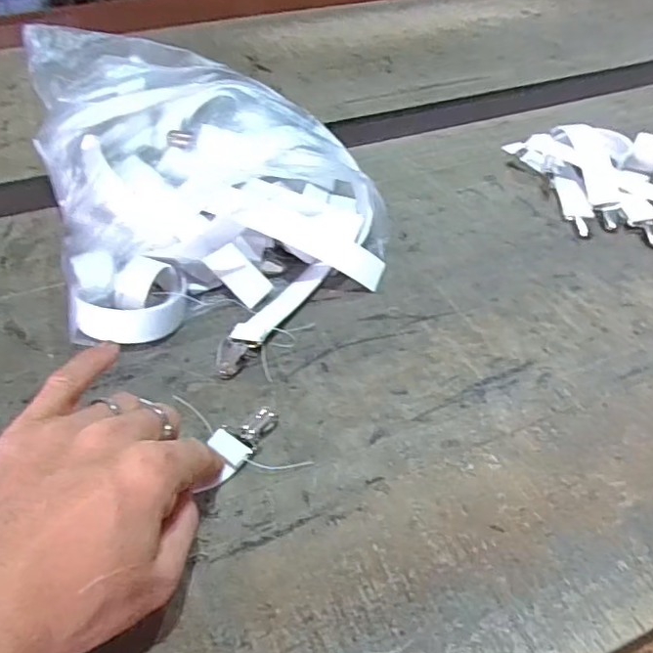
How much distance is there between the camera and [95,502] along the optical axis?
0.730 feet

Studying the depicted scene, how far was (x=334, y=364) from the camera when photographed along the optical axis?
395mm

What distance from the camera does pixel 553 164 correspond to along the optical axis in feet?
1.892

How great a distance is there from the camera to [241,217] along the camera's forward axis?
410 mm

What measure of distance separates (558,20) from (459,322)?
810 mm

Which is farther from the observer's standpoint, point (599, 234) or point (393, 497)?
point (599, 234)

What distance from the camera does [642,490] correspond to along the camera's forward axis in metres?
0.322

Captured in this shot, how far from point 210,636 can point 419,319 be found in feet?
0.830

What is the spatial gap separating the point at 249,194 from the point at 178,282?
8.6 centimetres

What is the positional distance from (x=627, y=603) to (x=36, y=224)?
0.531 metres

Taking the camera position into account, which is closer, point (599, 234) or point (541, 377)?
point (541, 377)

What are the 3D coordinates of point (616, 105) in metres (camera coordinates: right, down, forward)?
(0.360, -0.275, 0.719)

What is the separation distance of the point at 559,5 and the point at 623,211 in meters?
0.710

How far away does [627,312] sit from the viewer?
0.434 metres

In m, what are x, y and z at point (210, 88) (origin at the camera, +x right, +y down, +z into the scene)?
(-0.099, -0.204, 0.495)

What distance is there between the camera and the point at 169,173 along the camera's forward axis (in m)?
0.450

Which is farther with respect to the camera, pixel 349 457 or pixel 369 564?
pixel 349 457

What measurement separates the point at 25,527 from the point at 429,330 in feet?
0.940

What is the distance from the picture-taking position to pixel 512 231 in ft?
1.695

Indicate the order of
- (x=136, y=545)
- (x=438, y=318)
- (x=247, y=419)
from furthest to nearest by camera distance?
(x=438, y=318) → (x=247, y=419) → (x=136, y=545)

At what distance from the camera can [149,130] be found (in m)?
0.485

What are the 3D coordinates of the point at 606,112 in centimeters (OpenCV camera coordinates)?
(34.2, -26.1, 70.6)

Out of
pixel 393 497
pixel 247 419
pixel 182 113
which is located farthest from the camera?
pixel 182 113
